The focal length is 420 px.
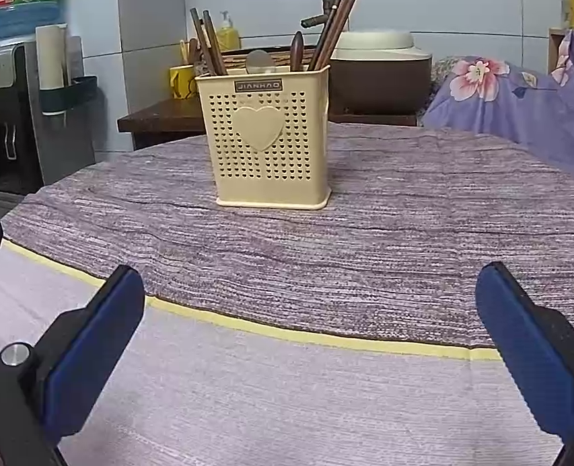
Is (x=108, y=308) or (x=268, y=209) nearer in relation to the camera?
(x=108, y=308)

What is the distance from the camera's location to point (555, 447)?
0.547 feet

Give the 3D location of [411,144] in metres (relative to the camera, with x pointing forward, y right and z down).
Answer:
(0.643, 0.204, -0.141)

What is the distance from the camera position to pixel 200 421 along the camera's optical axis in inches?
8.79

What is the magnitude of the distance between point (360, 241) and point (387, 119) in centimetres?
56.1

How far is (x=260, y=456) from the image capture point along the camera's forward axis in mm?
200

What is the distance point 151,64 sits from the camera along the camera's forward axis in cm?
117.8

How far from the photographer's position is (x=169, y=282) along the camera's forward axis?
35.7 centimetres

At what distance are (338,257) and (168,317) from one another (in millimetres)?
159

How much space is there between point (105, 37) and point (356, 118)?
76.7 centimetres

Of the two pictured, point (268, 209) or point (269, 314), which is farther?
point (268, 209)

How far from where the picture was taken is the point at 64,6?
100.2cm

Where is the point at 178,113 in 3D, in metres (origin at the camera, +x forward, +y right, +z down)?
(1.042, -0.292, -0.308)

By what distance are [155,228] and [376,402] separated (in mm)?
310

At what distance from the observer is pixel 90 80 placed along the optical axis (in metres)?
1.006

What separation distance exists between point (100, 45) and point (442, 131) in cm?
97.5

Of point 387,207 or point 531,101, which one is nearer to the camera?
point 387,207

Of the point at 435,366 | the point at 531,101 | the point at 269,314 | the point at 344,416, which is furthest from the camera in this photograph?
the point at 531,101

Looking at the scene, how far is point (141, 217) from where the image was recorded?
1.523ft

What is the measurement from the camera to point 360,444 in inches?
7.91

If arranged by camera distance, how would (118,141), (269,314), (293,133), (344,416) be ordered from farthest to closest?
(118,141) > (293,133) > (269,314) > (344,416)

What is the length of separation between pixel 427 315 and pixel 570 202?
266 millimetres

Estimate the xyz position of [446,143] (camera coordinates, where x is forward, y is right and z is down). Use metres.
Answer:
(0.630, 0.261, -0.140)
